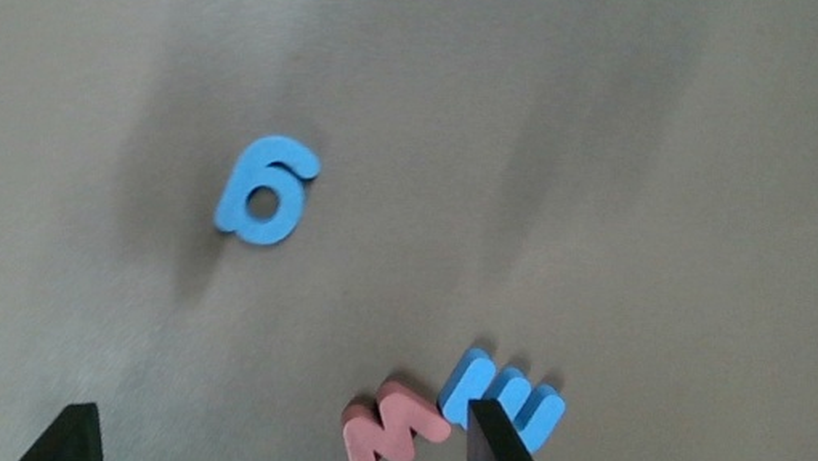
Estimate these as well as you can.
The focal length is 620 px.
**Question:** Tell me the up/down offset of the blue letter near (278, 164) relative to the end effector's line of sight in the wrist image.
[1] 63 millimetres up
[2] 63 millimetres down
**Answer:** [1]

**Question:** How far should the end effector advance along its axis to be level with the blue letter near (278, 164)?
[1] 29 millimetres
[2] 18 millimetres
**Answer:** [1]

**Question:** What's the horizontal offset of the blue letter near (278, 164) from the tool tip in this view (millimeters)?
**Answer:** 3 millimetres left.

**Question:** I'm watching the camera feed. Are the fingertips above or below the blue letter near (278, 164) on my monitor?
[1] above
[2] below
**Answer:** [2]

